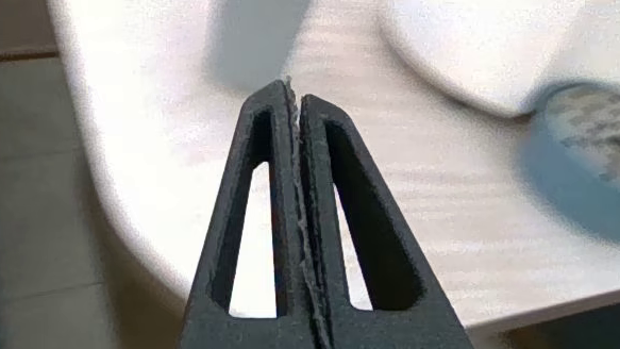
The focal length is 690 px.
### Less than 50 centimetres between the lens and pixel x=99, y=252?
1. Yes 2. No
2. No

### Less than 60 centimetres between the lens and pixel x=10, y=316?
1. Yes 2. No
2. No

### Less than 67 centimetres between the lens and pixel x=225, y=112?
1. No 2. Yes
2. Yes

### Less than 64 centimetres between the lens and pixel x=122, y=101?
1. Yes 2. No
1. Yes

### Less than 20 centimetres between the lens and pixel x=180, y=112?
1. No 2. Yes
1. No

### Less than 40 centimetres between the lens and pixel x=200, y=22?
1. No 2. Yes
1. No

